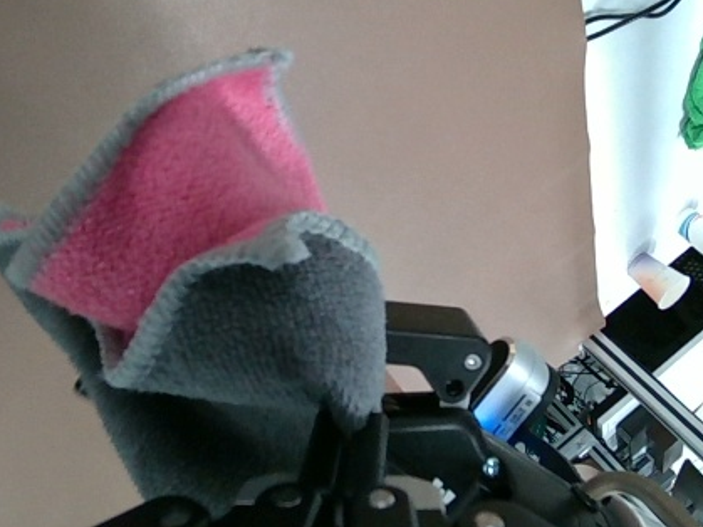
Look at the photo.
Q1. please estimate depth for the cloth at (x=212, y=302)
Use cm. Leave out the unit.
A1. 14.1

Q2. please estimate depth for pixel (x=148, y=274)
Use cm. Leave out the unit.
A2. 14.6

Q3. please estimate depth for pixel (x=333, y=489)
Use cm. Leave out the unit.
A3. 13.2

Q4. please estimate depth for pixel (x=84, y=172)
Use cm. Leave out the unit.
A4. 14.6

